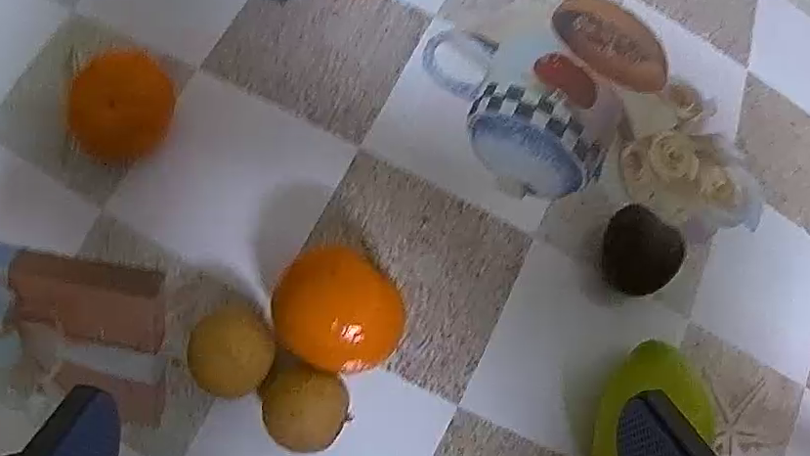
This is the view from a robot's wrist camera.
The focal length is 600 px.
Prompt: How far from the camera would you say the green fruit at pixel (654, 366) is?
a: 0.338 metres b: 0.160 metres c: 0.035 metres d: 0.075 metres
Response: b

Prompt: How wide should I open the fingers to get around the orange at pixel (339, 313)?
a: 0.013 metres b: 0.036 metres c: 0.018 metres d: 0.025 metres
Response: b

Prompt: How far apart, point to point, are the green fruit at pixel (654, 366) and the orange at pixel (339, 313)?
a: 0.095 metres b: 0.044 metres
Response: a

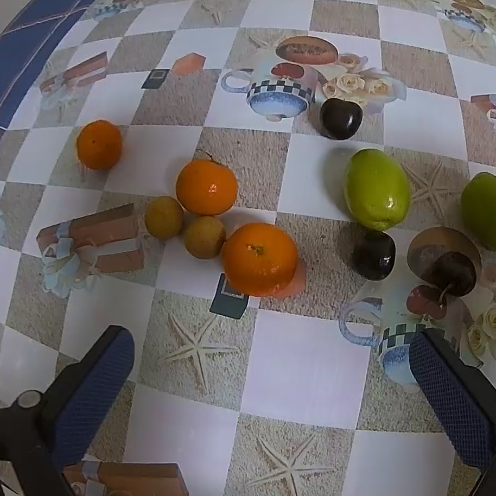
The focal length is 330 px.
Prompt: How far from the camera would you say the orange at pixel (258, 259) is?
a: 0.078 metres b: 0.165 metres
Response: b

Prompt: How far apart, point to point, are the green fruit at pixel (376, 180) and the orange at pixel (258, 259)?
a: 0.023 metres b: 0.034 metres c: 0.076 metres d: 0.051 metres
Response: c

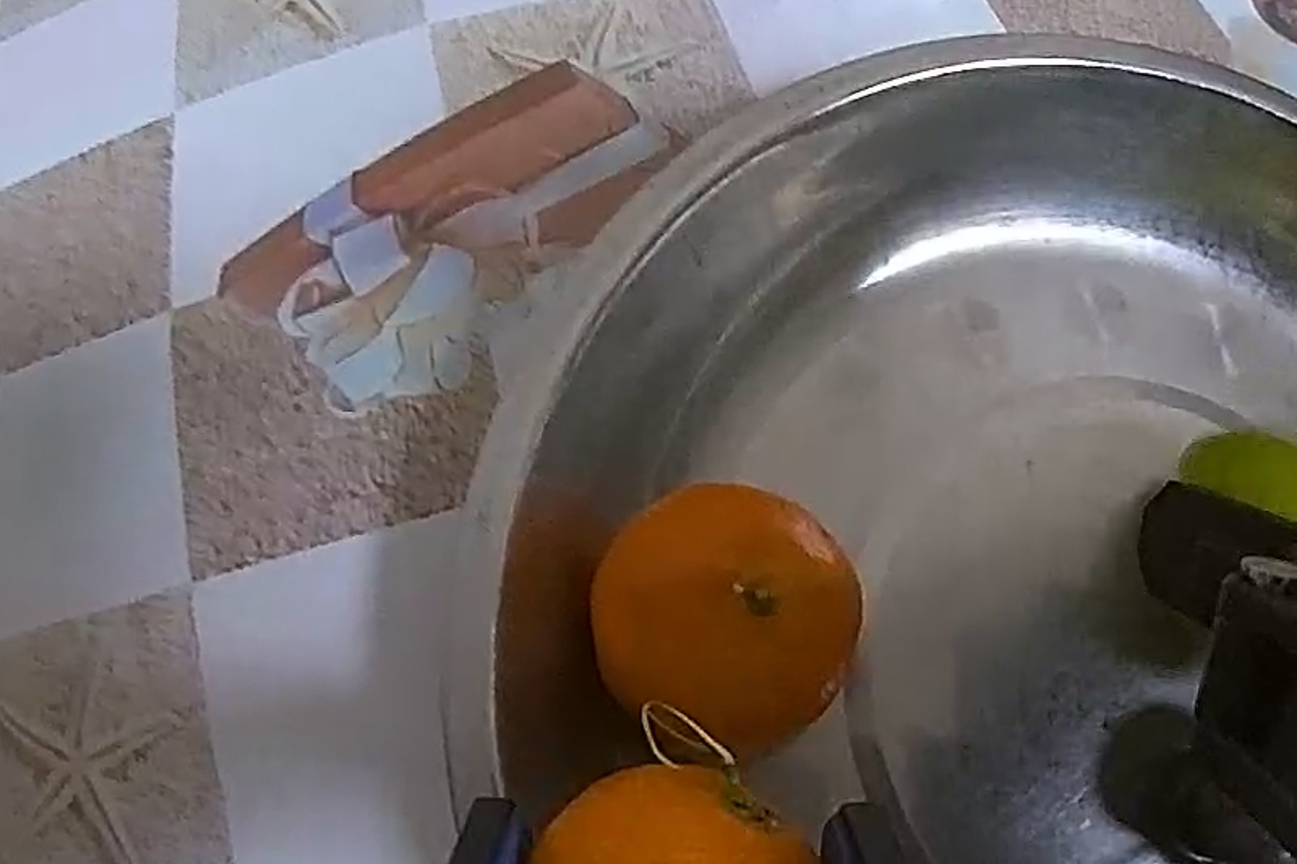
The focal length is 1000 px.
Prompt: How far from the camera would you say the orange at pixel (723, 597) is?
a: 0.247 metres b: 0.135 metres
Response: b

